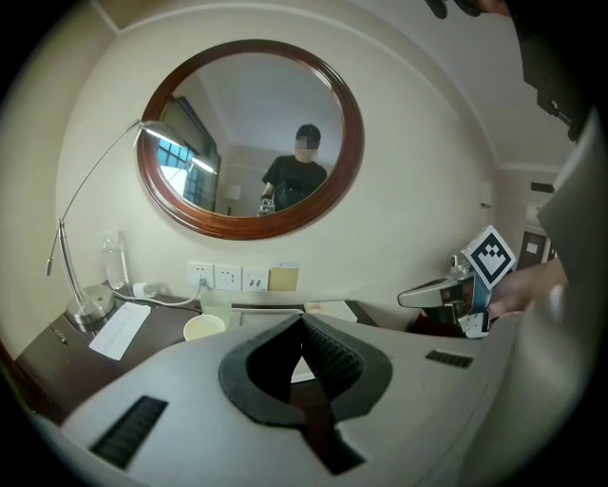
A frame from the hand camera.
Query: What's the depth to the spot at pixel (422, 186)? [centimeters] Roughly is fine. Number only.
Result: 59
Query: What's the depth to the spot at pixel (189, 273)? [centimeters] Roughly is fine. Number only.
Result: 41
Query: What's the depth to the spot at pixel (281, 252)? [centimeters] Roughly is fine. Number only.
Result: 49
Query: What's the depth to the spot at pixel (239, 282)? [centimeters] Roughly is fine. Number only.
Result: 46
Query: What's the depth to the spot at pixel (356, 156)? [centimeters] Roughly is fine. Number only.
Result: 46
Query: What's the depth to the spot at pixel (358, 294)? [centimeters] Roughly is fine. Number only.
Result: 62
